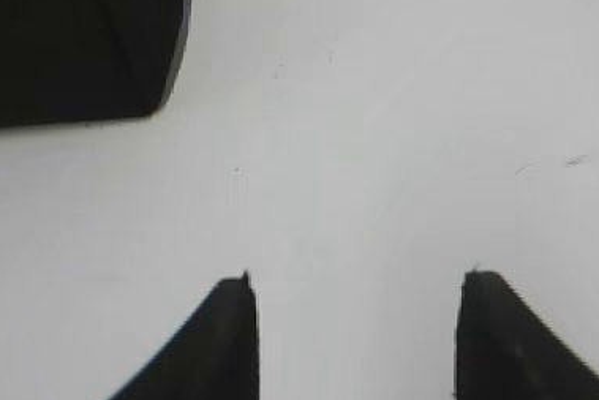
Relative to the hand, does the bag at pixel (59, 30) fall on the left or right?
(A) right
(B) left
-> (B)
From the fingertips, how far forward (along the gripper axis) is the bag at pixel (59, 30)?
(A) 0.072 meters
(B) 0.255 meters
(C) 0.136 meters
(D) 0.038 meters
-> (B)
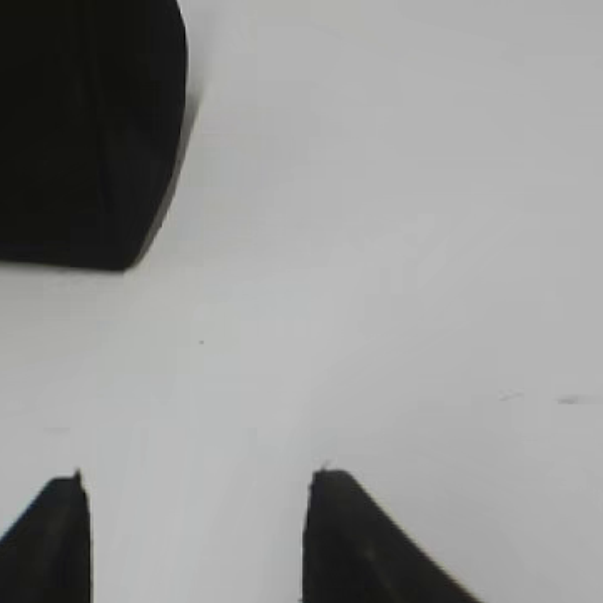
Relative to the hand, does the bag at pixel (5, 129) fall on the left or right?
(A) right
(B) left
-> (B)
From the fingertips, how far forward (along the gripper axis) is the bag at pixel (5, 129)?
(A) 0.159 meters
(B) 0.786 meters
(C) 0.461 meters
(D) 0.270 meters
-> (D)
